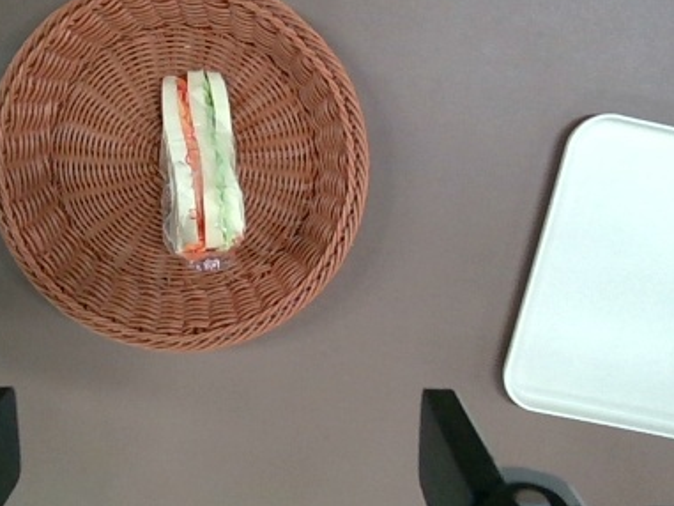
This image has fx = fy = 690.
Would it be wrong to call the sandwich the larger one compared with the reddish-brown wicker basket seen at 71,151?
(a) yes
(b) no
a

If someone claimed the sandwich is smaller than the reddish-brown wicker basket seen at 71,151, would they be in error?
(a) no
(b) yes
a

